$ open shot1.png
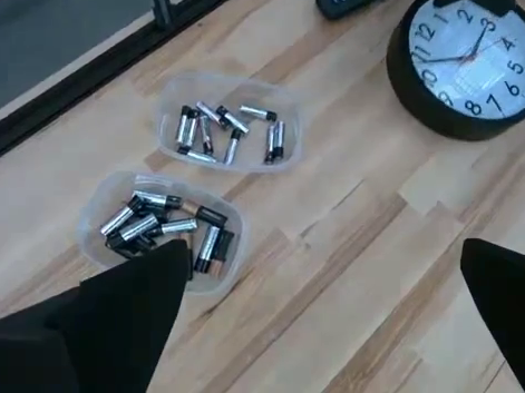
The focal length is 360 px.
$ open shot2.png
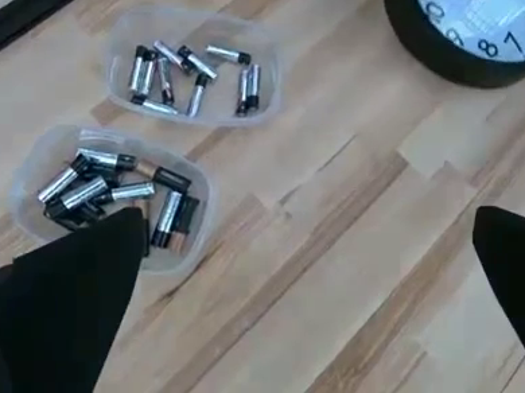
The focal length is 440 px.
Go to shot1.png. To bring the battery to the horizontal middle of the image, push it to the right.
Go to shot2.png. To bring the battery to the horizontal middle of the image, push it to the right.
